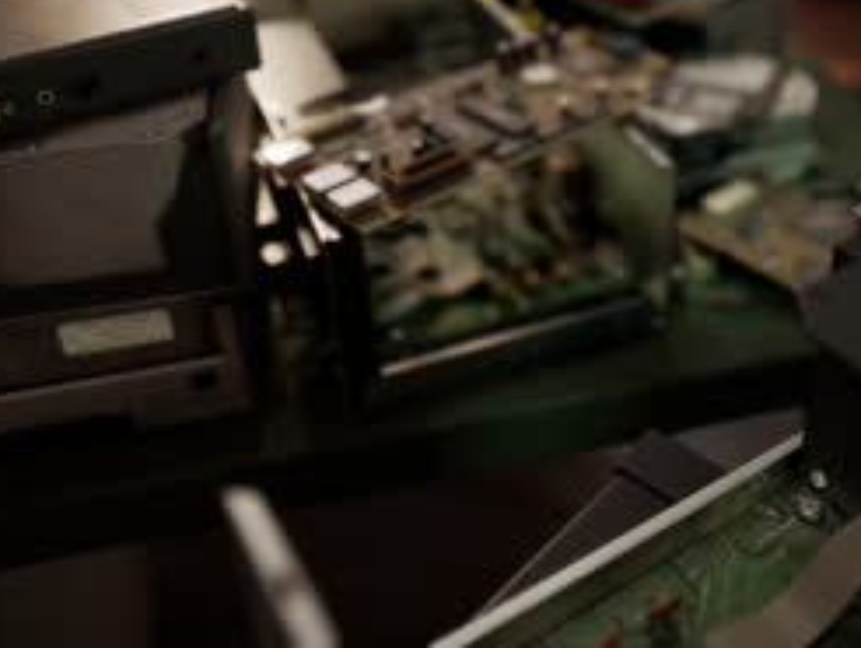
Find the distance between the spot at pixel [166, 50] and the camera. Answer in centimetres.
approx. 53.9 cm
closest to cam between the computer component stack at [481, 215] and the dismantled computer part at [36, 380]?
the dismantled computer part
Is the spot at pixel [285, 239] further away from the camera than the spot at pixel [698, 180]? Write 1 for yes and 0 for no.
0
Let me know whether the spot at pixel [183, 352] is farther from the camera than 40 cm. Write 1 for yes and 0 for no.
1
